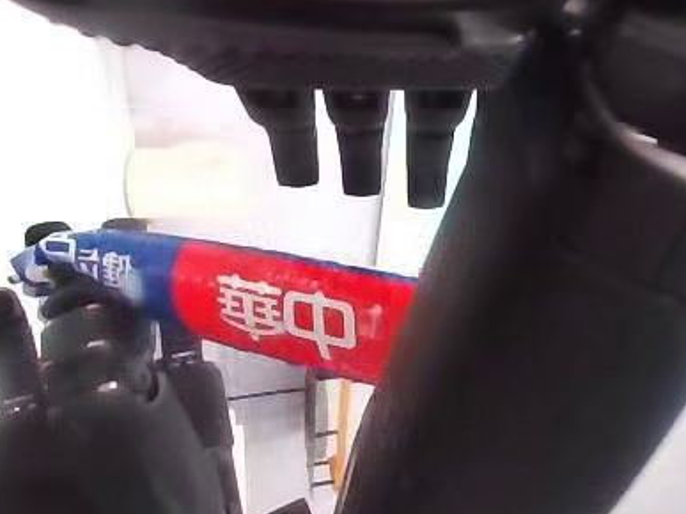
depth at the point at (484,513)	8.9 cm.
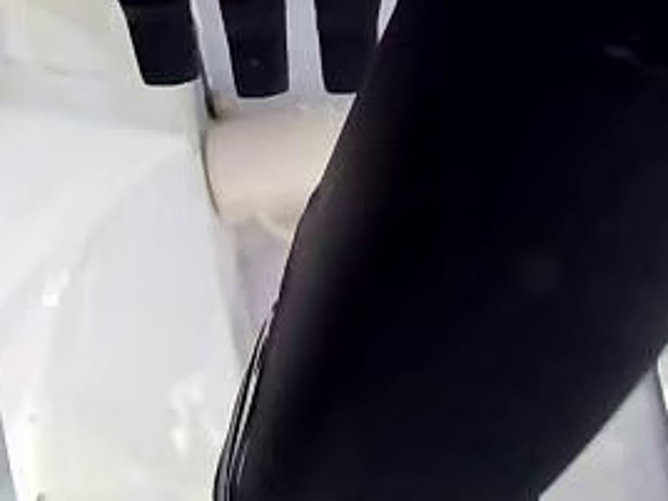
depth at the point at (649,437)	62.4 cm.
